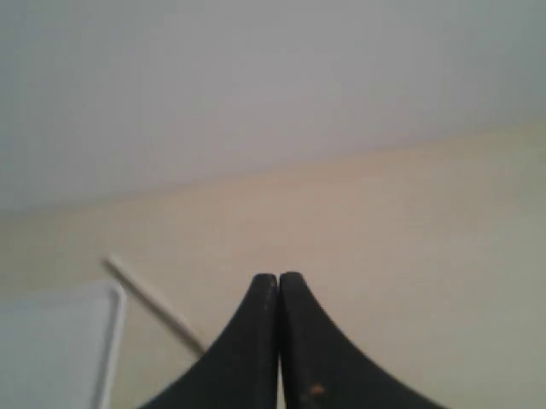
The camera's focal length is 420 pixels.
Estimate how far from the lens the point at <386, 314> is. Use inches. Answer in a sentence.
The point at <386, 314> appears at a camera distance of 17.0 inches.
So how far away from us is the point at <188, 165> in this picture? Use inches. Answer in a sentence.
Relative to the camera, the point at <188, 165> sits at a depth of 22.6 inches.
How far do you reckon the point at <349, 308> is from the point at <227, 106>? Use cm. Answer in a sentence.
The distance from the point at <349, 308> to the point at <227, 106> is 26.7 centimeters.
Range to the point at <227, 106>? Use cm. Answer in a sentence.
From the viewpoint of this photo, the point at <227, 106> is 50.1 centimeters away.
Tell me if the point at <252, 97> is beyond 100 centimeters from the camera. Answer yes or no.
no
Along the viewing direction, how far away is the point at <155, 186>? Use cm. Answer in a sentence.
The point at <155, 186> has a depth from the camera of 60.1 centimeters.
